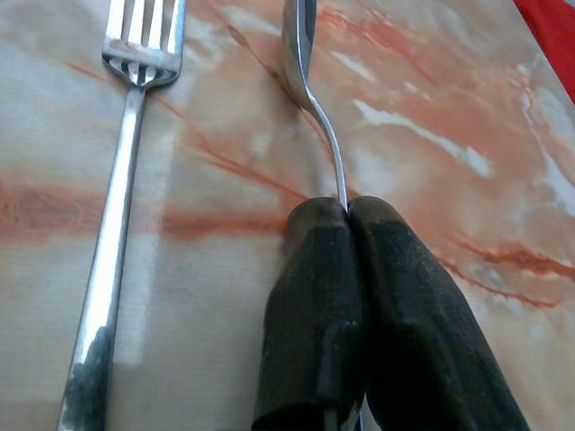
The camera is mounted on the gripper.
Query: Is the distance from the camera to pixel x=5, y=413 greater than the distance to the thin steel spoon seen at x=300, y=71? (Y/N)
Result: N.
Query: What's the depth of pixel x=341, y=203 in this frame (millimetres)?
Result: 112 millimetres.
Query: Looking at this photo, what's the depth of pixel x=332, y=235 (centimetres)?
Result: 8.3 centimetres.
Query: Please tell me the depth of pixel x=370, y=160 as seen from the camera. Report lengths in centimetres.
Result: 13.1 centimetres.
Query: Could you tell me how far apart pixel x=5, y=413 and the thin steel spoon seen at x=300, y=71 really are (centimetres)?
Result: 12.1 centimetres.
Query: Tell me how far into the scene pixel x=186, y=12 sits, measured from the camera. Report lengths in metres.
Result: 0.125 metres.
